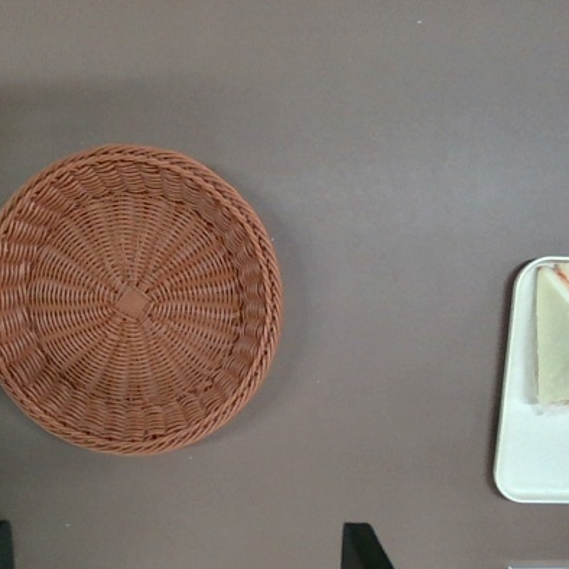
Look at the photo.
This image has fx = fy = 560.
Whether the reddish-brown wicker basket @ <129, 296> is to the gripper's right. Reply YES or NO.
NO
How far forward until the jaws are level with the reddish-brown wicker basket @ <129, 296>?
0.418 m
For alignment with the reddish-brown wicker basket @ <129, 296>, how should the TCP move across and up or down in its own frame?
left: 0.081 m and up: 0.039 m
